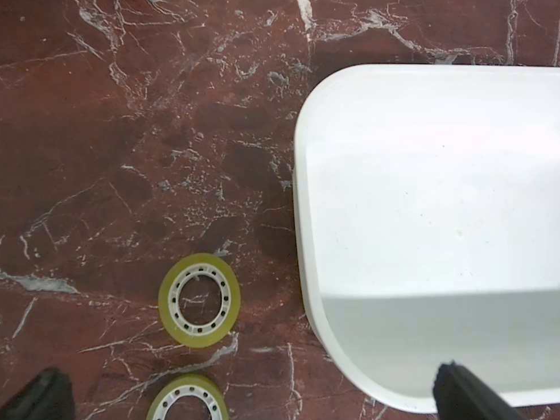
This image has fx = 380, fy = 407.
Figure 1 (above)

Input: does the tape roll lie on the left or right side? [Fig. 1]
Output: left
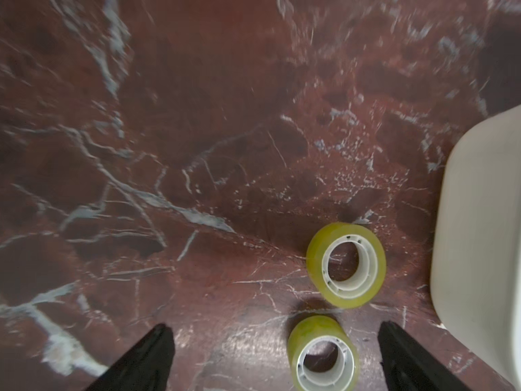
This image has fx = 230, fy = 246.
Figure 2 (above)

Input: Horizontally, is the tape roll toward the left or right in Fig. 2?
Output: right
